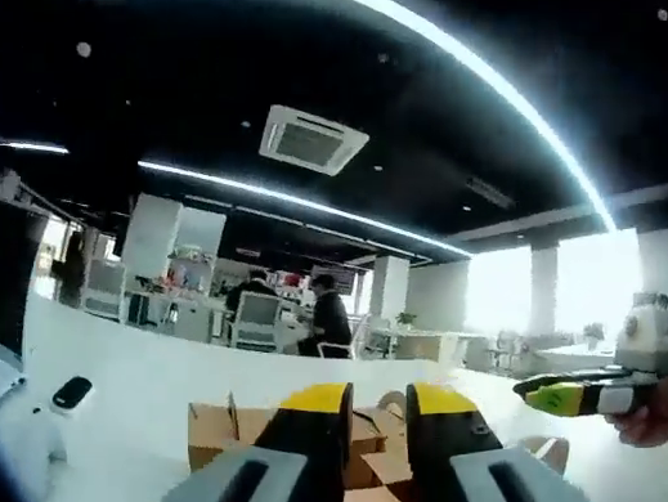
* **point (364, 189) distance to camera:** 3.57 meters
* **farther object (point (541, 195) | the paper boxes at pixel (364, 444)):** point (541, 195)
* **distance from camera to point (200, 213):** 3.77 meters
* **depth to point (518, 328):** 3.77 meters
* **less depth (point (364, 213) vs point (335, 183)):** point (335, 183)
